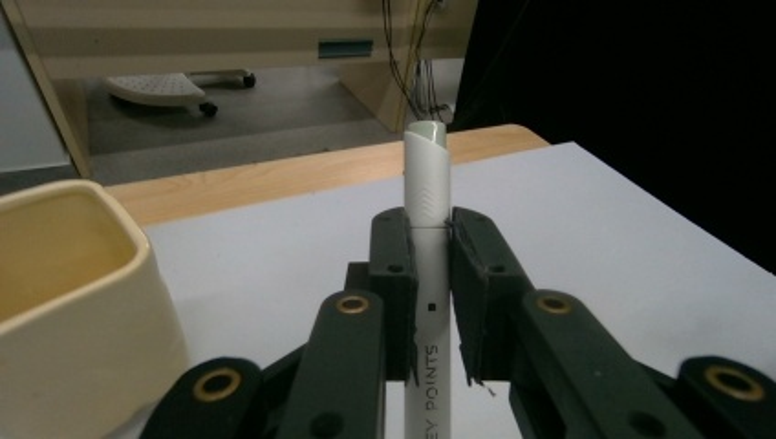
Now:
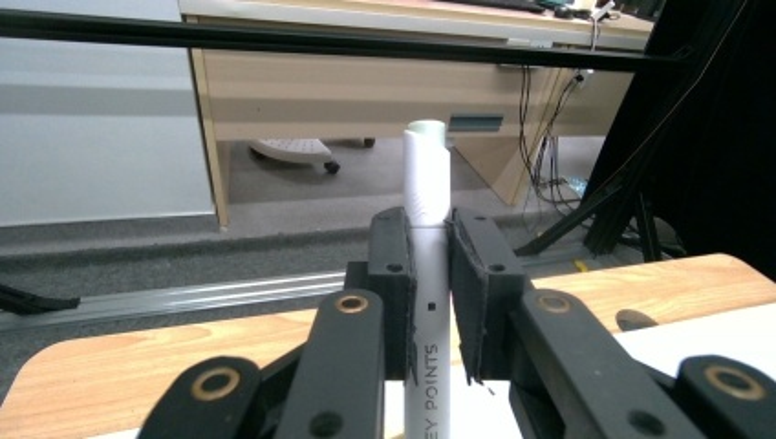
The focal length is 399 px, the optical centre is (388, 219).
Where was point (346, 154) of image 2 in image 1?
[225, 96]
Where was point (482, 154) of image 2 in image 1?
[364, 85]
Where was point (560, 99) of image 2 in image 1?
[424, 21]
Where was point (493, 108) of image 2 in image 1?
[360, 33]
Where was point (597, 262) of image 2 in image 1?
hidden
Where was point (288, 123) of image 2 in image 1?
[137, 57]
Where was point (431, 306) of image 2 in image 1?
moved
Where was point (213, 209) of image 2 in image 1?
[67, 159]
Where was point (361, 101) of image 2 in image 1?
[217, 29]
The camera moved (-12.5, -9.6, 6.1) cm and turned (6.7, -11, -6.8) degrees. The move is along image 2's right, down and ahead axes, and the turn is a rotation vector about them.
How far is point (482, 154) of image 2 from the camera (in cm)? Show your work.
In image 1: (364, 85)
Lens distortion: small
Without the rotation = (364, 85) rotated by (-6.7, 11, 6.8) degrees = (453, 137)
Parallax in x = 453 - 482 = -29 px
Pixels from centre = 453 - 388 = 65 px
Depth = (focal length * move right - pixels from centre * move ahead) / parallax = (399 * (-12.5) - 65 * 6.1) / (-29) = (-4987.5 - 396.5) / (-29) = -5384 / (-29) = 185.7 cm
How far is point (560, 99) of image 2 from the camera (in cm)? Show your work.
In image 1: (424, 21)
Lens distortion: small
Without the rotation = (424, 21) rotated by (-6.7, 11, 6.8) degrees = (520, 79)
Parallax in x = 520 - 560 = -40 px
Pixels from centre = 520 - 388 = 132 px
Depth = (focal length * move right - pixels from centre * move ahead) / parallax = (399 * (-12.5) - 132 * 6.1) / (-40) = (-4987.5 - 805.2) / (-40) = -5792.7 / (-40) = 144.8 cm
